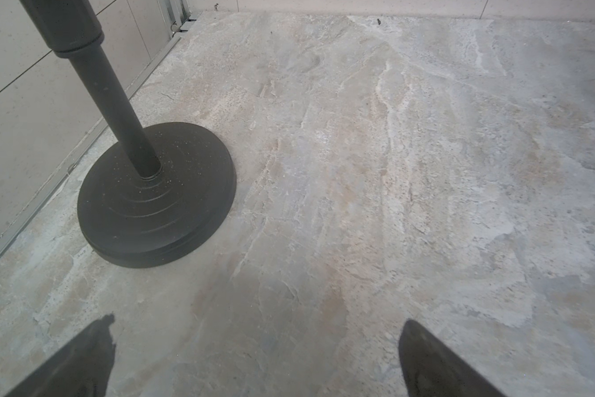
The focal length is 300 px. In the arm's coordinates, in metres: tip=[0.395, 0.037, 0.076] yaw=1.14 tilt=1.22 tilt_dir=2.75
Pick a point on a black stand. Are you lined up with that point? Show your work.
Black stand: pixel (157, 192)
Where the gripper would land if it went straight down: (275, 368)
Offset right in the picture ≈ -0.075 m
Offset up in the picture ≈ 0.094 m
Picture right, in the arm's axes = (cos(yaw), sin(yaw)) = (cos(1.14), sin(1.14)) = (0.418, 0.909)
Picture up, in the arm's axes = (-sin(yaw), cos(yaw)) = (-0.909, 0.418)
Move = offset right * picture right + offset up * picture up = -0.075 * (0.418, 0.909) + 0.094 * (-0.909, 0.418) = (-0.117, -0.029) m
New position = tip + move = (0.395, 0.037) + (-0.117, -0.029) = (0.278, 0.008) m
Distance to move = sqrt((-0.117)^2 + (-0.029)^2) = 0.121 m
Lined up (within 0.02 m)? 0.121 >= 0.02, so no
